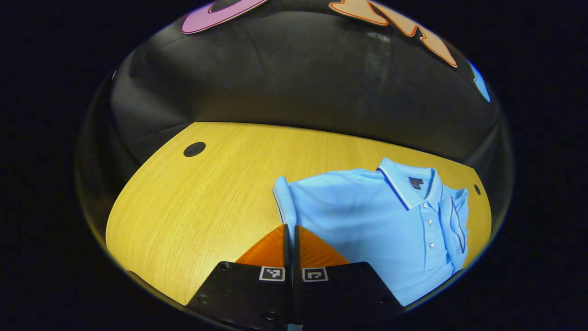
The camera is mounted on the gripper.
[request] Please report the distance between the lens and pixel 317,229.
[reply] Estimated at 15.1 cm.
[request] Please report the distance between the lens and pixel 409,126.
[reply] Estimated at 24.5 cm.
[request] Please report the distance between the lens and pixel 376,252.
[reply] Estimated at 12.4 cm.
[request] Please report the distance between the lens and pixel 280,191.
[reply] Estimated at 17.0 cm.
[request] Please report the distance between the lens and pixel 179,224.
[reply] Estimated at 13.3 cm.
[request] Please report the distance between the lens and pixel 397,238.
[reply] Estimated at 13.3 cm.
